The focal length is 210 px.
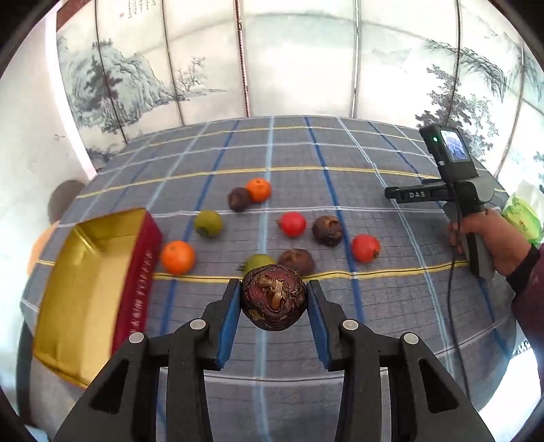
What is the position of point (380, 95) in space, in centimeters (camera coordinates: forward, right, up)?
(70.9, 48.7, 61.2)

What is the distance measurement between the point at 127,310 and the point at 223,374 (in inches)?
4.31

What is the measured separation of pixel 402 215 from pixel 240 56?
2.898ft

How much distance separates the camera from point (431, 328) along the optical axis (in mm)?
157

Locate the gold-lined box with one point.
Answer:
[92,272]

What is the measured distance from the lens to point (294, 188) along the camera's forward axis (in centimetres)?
32.0

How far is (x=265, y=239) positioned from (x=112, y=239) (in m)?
0.252

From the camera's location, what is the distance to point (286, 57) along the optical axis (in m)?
0.653

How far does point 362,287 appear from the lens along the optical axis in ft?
0.663

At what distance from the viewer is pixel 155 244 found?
0.243 metres

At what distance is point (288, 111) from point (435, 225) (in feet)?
2.690

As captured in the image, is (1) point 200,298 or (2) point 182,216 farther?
(2) point 182,216

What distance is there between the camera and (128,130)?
103.9 cm

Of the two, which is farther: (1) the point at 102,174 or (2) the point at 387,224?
(1) the point at 102,174

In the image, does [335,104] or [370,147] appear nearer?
[370,147]

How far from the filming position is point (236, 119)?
590mm

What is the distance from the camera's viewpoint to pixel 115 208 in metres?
0.322

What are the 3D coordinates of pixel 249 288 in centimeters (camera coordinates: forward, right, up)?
(10.8, -1.3, -3.1)
